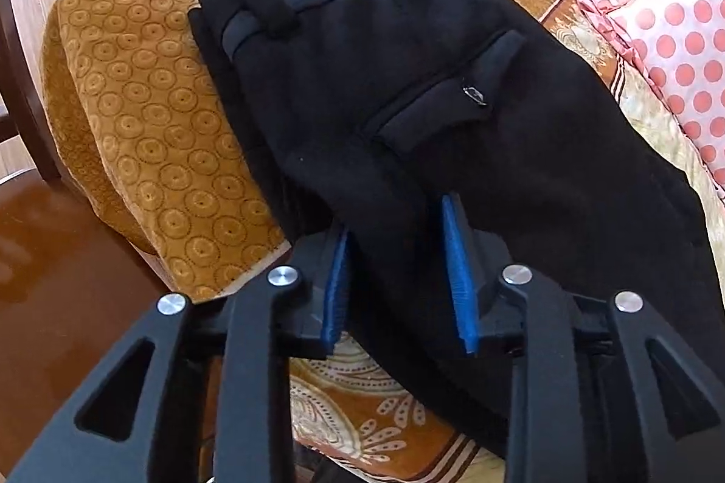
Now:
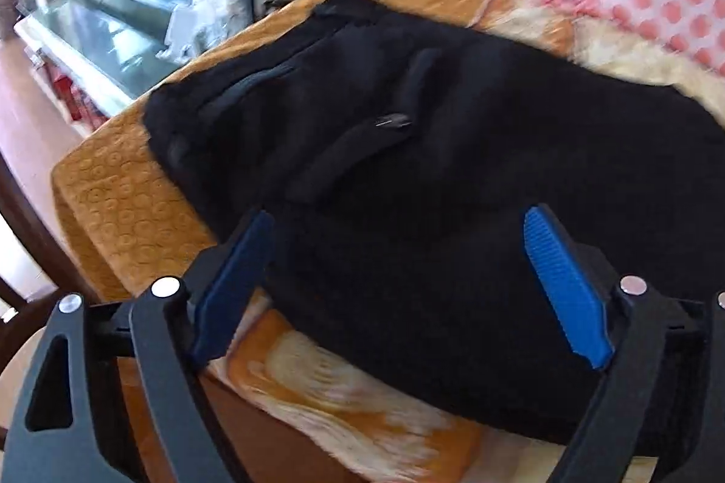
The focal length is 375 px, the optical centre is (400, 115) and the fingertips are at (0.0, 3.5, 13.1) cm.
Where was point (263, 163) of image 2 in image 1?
[337, 84]
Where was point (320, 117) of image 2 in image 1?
[405, 58]
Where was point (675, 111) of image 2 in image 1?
[676, 197]
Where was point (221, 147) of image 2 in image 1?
[289, 47]
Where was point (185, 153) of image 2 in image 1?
[246, 39]
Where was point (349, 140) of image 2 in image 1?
[434, 96]
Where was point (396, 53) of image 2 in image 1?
[483, 22]
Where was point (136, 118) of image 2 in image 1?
out of view
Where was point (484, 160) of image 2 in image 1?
[535, 173]
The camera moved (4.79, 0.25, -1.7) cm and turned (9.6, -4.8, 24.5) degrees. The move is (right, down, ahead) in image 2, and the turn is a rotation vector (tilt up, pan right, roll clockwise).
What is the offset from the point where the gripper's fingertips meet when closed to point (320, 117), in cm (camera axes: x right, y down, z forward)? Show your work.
Same point in image 1: (405, 58)
Lens distortion: small
Without the rotation = (405, 58) rotated by (-9.6, 4.8, -24.5) degrees = (425, 116)
Parallax in x = 425 − 320 = 105 px
Pixels from centre = 425 − 400 = 25 px
Depth = (focal length × move right − pixels from centre × move ahead) / parallax = (375 × 4.79 − 25 × (-1.7)) / 105 = (1796.25 − (-42.5)) / 105 = 1838.75 / 105 = 17.5 cm
Right of the camera = (x − centre x) × depth / focal length = (320 − 400) × 17.5 / 375 = -3.7 cm
Down from the camera = (y − centre y) × depth / focal length = (117 − 115) × 17.5 / 375 = 0.1 cm
From the fingertips = (right, down, depth) − fingertips = (-3.7, 0.1, 17.5) − (0.0, 3.5, 13.1) = (-3.7, -3.4, 4.4) cm
Between the fingers? no
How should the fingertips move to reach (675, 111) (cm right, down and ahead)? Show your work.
Same point in image 1: (676, 197)
Lens distortion: too large to triangulate
Depth by eye ≈ 23.8 cm
Right of the camera ≈ 21.7 cm
Down from the camera ≈ -0.3 cm
From the fingertips = (right, down, depth) − fingertips = (21.7, -0.3, 23.8) − (0.0, 3.5, 13.1) = (21.7, -3.8, 10.7) cm
Between the fingers? no
